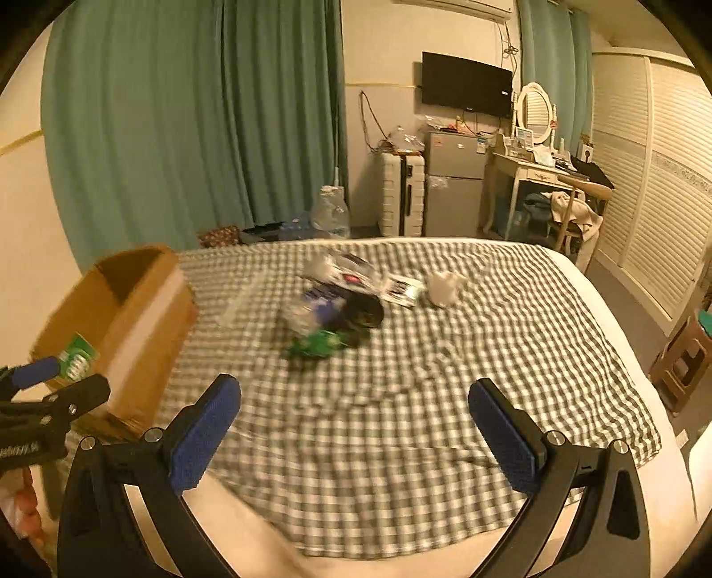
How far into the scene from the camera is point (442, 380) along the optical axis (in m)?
0.330

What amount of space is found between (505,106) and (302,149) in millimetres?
1594

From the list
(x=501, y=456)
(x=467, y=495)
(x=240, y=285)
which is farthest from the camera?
(x=240, y=285)

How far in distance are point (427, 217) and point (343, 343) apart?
1541 mm

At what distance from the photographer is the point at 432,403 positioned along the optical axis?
1.002 ft

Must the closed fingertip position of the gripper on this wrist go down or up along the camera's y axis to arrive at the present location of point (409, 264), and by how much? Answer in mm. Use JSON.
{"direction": "up", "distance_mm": 97}

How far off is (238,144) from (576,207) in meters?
2.350

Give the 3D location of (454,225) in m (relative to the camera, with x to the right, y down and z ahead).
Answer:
(0.672, -0.491, 1.758)

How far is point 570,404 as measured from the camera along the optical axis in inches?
10.50

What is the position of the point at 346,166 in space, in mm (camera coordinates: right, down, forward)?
(-70, -964, 1878)

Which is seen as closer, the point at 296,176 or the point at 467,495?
the point at 467,495

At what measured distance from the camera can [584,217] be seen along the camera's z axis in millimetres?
1138

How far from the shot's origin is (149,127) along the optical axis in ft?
2.707

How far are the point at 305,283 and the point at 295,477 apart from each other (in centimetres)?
34.3

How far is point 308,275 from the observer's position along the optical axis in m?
0.390

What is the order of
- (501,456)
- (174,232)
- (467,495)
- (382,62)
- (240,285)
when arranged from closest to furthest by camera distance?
(501,456), (467,495), (240,285), (174,232), (382,62)

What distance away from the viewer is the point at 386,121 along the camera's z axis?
1667 mm

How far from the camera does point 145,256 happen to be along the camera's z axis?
14.31 inches

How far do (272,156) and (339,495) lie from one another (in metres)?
2.172

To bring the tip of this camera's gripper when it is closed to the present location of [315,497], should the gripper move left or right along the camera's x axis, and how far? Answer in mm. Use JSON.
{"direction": "left", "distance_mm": 42}

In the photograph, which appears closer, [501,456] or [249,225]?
[501,456]

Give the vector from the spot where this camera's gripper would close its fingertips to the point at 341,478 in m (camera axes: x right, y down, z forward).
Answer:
(-0.016, 0.150, 0.107)

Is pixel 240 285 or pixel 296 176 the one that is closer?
pixel 240 285

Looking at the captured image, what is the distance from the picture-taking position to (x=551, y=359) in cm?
32.8

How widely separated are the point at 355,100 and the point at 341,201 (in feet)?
2.663

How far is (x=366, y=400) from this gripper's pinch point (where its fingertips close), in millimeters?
206

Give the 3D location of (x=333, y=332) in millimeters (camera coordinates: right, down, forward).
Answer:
(-30, 49, 371)
